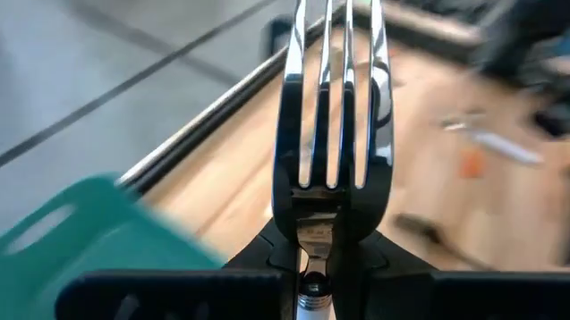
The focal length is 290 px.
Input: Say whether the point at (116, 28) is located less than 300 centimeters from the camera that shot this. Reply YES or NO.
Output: YES.
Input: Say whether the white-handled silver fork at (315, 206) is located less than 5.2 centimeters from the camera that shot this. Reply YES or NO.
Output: NO.
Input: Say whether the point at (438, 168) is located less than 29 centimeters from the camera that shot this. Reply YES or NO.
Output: NO.
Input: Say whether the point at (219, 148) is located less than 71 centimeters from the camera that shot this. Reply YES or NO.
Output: YES.
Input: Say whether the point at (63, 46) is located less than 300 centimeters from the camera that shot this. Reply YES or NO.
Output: YES.
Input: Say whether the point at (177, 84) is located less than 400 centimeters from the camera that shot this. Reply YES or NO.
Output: YES.
